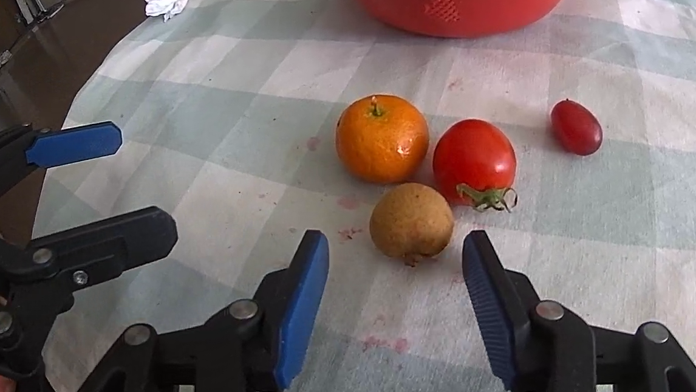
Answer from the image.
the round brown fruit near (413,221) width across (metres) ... 0.028
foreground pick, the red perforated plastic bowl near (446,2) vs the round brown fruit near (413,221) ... round brown fruit
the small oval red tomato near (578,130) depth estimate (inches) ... 5.6
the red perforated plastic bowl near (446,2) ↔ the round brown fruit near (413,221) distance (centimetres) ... 11.2
